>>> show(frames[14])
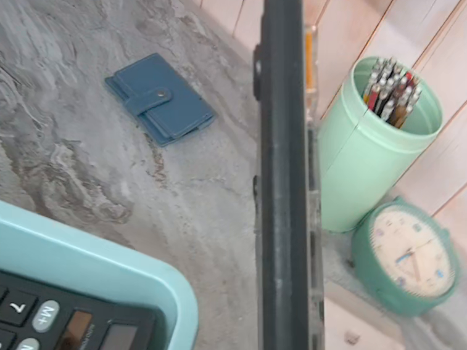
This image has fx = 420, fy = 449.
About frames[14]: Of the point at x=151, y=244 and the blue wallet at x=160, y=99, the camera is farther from the blue wallet at x=160, y=99.
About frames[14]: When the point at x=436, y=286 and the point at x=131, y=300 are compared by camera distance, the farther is the point at x=436, y=286.
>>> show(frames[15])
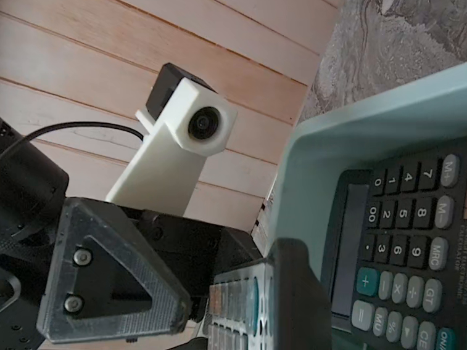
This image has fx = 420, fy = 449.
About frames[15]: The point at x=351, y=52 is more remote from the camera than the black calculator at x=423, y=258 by thirty centimetres.
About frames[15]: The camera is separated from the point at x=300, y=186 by thirty-two centimetres.
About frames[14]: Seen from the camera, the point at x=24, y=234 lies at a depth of twenty-four centimetres.
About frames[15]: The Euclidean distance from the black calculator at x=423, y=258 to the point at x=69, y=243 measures eighteen centimetres.
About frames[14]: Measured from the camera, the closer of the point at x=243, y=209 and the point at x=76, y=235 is the point at x=76, y=235.
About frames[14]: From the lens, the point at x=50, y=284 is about twenty-six centimetres away.
